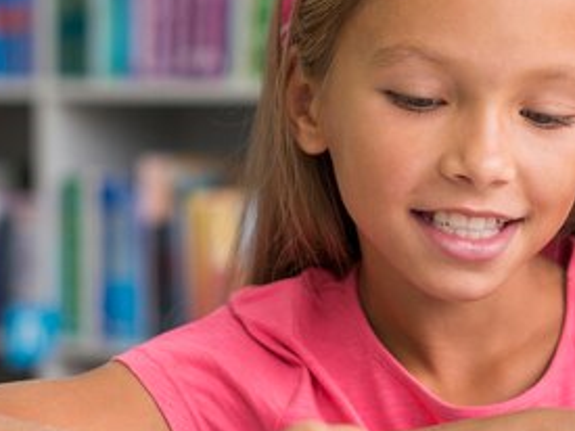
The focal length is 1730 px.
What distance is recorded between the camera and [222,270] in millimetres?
2841

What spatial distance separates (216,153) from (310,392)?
201cm

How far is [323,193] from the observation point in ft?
4.31

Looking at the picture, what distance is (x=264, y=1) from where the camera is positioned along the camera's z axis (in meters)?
2.77

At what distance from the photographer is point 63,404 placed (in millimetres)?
1145

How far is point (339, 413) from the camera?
4.15 feet

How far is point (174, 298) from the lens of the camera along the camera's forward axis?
115 inches

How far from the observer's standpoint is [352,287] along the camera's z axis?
52.2 inches

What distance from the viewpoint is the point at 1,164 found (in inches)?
133

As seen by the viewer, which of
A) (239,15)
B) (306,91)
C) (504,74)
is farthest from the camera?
(239,15)

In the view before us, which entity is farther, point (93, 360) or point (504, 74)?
point (93, 360)

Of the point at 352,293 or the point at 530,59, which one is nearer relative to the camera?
the point at 530,59

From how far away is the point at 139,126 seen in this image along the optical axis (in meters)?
3.21

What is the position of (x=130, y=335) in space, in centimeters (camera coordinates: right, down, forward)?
(-26, 20, 298)

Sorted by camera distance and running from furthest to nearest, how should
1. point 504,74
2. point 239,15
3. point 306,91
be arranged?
1. point 239,15
2. point 306,91
3. point 504,74

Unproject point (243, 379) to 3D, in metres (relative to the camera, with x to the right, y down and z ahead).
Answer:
(-0.03, 0.12, 1.25)

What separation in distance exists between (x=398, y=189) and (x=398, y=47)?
0.09m

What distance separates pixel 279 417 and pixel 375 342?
0.09m

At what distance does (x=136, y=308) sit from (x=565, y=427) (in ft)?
6.77

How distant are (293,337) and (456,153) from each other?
26 centimetres

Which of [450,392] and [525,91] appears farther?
[450,392]

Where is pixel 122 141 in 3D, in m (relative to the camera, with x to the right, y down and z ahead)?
(-0.30, -0.14, 3.19)

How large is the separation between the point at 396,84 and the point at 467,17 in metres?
0.06
